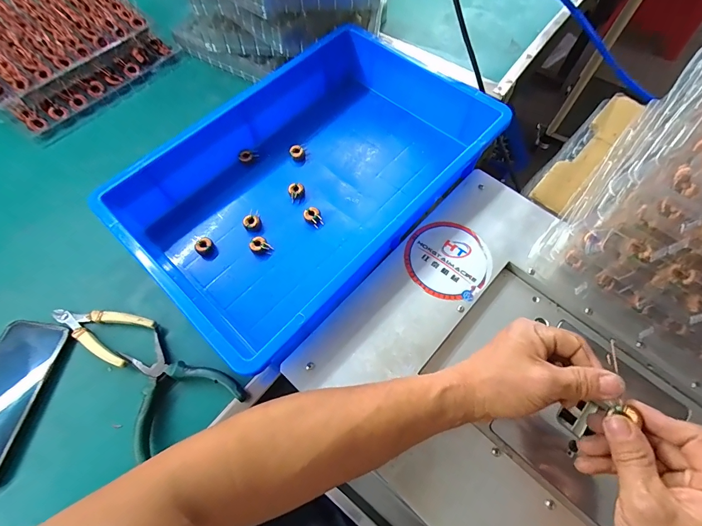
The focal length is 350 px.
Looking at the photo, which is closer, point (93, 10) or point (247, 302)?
point (247, 302)

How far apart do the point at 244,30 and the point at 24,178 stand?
0.380 metres

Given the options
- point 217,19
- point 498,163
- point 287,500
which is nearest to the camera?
point 287,500

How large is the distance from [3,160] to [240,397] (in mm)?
317

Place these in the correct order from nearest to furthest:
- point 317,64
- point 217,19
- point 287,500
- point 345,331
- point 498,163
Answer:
point 287,500 < point 345,331 < point 317,64 < point 217,19 < point 498,163

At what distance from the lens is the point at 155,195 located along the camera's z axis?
0.444 metres

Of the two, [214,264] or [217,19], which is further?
[217,19]

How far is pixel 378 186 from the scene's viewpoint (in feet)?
1.607

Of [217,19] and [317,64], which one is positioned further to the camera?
[217,19]

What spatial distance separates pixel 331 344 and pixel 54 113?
0.594 m

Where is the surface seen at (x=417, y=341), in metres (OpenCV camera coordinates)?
(0.068, 0.081, 0.361)

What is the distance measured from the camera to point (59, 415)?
35.8 centimetres

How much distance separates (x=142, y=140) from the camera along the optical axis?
2.401 feet

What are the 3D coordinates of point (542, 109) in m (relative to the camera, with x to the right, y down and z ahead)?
(0.883, -0.708, 1.616)

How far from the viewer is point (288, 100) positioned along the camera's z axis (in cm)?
52.0

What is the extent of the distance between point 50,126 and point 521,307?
0.710m

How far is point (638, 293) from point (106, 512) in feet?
1.573

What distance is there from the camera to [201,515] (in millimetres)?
236

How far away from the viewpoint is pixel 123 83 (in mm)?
602

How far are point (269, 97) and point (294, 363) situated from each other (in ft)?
1.216

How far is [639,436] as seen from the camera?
0.831 feet

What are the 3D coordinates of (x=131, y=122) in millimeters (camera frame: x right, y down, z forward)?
(-419, -268, 667)

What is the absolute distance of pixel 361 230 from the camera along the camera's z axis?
463 millimetres
